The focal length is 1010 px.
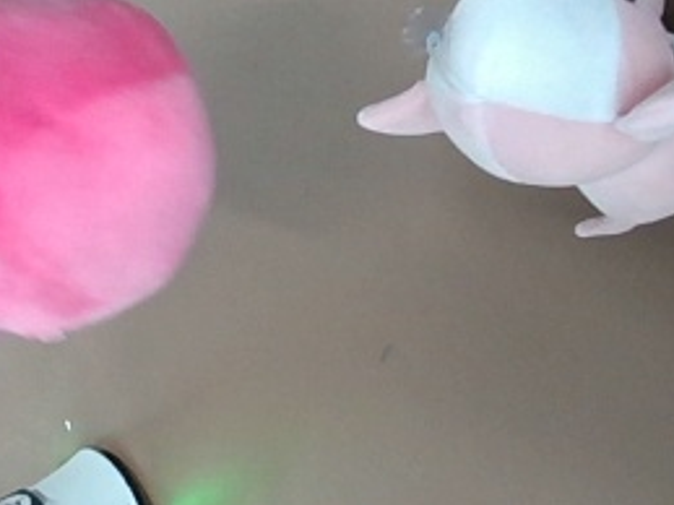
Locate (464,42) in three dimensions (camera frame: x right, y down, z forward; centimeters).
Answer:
(5.3, -8.9, 42.6)

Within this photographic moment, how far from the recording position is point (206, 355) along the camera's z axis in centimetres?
90.8

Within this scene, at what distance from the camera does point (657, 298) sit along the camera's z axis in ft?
1.915

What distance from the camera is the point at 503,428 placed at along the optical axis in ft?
2.261

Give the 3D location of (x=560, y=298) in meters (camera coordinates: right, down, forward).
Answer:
(0.135, 0.027, 0.628)

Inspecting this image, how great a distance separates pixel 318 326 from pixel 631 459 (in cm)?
26.1

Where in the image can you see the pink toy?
(11, 160)

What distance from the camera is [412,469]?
0.762 metres

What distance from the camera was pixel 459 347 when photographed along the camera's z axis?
69.7 centimetres

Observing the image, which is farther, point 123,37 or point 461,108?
point 123,37

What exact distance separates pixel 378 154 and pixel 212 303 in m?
0.255

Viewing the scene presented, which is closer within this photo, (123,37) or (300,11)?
(123,37)

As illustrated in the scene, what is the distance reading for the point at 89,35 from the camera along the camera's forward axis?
1.580 feet

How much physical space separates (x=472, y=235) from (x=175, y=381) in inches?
15.92

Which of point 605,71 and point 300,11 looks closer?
point 605,71

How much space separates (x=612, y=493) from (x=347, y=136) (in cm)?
29.2

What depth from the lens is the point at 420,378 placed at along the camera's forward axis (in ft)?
2.397

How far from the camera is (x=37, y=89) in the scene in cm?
45.7
